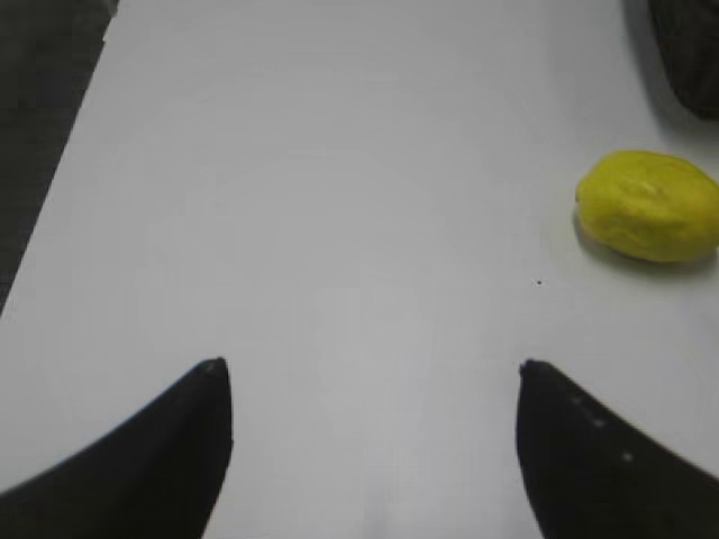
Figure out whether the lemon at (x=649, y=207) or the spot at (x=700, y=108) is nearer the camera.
lemon at (x=649, y=207)
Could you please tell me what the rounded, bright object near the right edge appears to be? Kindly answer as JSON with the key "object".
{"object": "lemon"}
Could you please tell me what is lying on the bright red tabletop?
The tabletop is white, not red; a piece of yellow fruit lies on it.
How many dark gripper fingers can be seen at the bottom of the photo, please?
There are two gripper fingers at the bottom.
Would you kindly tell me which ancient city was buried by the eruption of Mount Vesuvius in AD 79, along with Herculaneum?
Pompeii
